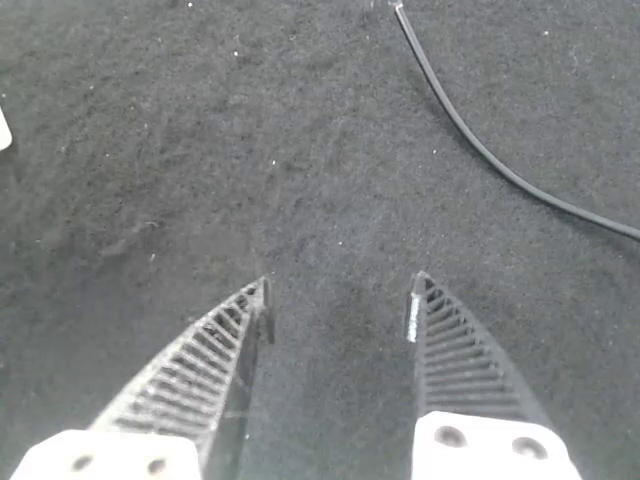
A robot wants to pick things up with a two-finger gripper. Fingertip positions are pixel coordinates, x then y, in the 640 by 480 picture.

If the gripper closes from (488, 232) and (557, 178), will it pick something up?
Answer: No

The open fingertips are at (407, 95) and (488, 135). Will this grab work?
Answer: No

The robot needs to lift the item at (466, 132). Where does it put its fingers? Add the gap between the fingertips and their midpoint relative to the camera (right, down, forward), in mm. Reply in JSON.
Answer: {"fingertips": [[412, 140], [481, 91]], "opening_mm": 32, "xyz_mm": [48, -42, 165]}

